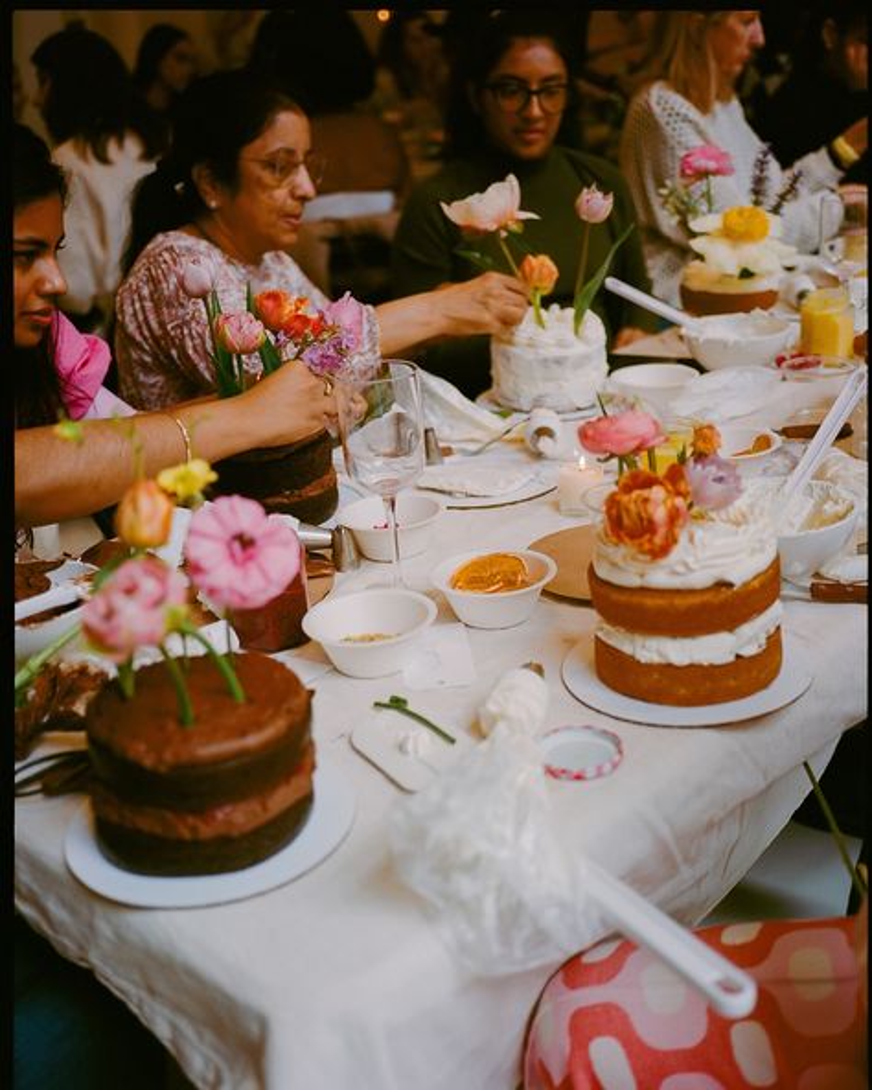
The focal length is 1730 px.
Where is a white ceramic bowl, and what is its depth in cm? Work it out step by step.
Position in the image: (370, 621)
Opposite edges: (309, 637), (435, 617)
Apparent size = √((435 − 309)² + (637 − 617)²) = 128 px
Actual size ≈ 11.2 cm
Depth = focal length × actual size ÷ apparent size = 1730 × 11.2 ÷ 128 = 151.4 cm
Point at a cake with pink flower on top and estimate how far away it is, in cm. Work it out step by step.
Position in the image: (201, 709)
Opposite edges: (190, 871), (212, 503)
Apparent size = √((212 − 190)² + (871 − 503)²) = 369 px
Actual size ≈ 26.1 cm
Depth = focal length × actual size ÷ apparent size = 1730 × 26.1 ÷ 369 = 122.4 cm
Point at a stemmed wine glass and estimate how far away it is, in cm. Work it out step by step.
Position in the image: (383, 437)
Opposite edges: (381, 363), (394, 584)
Apparent size = √((394 − 381)² + (584 − 363)²) = 221 px
Actual size ≈ 20.7 cm
Depth = focal length × actual size ÷ apparent size = 1730 × 20.7 ÷ 221 = 162.0 cm
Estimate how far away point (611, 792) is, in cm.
131.2
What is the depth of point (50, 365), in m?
1.984
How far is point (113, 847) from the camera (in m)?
1.261
